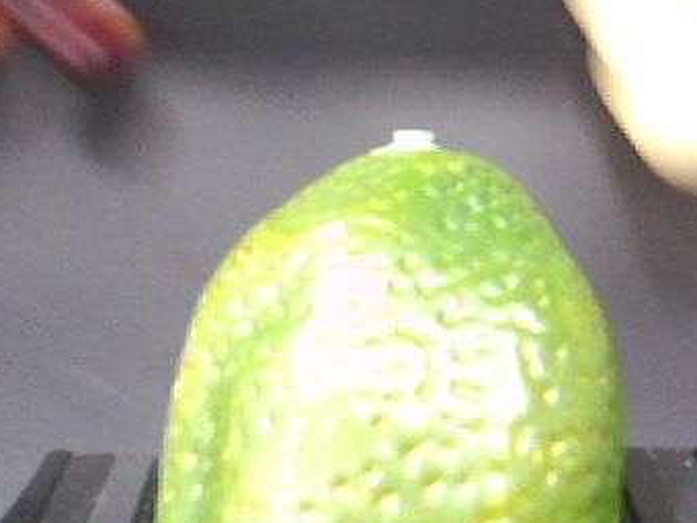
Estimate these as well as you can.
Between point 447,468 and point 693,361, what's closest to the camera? Point 447,468.
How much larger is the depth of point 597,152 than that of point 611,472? 529 millimeters.
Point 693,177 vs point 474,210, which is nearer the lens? Point 474,210.
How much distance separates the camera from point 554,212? 601 millimeters.
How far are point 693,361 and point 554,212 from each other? 132 millimeters.
